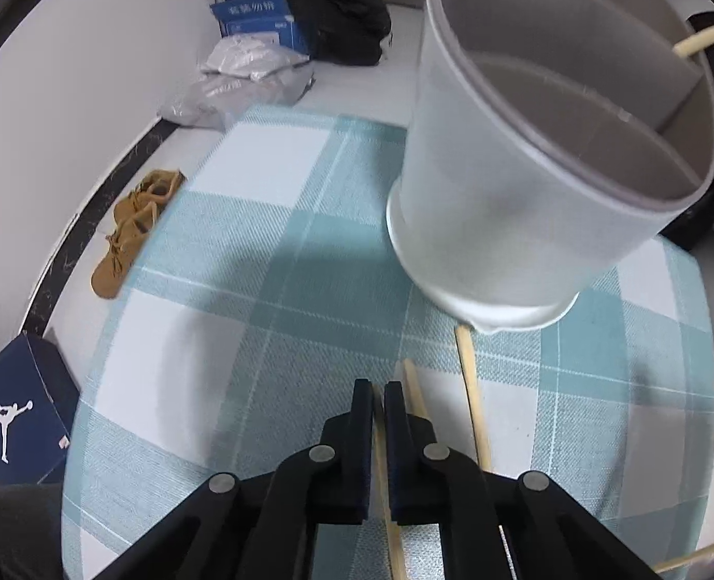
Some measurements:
Does the spot at (251, 172) appear closer to the camera than the cloth near (251, 292) in this picture? (yes/no) Answer: No.
So how far away from us is the chopstick near (394, 546) in this picture? [centimeters] Answer: 10.3 cm.
Is the spot at (361, 373) nearer to the camera than the holder near (526, 209), or the other way round? Answer: The holder near (526, 209).
